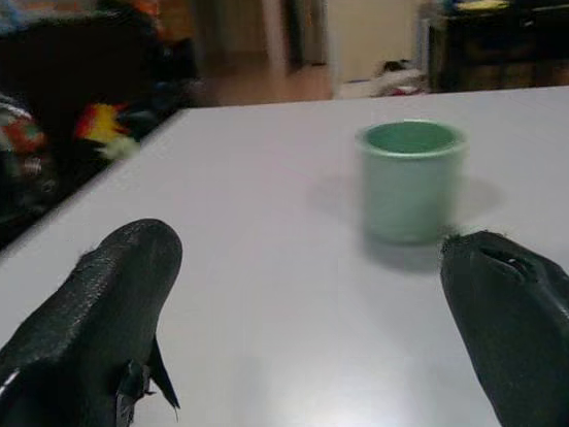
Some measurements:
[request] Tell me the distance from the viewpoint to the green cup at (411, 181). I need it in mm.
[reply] 302 mm
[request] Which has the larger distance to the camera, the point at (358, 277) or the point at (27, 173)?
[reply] the point at (27, 173)
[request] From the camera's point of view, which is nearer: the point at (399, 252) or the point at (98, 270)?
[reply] the point at (98, 270)
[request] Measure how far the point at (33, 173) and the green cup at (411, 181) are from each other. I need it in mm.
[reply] 1389 mm
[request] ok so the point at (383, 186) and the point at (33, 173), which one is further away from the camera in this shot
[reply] the point at (33, 173)
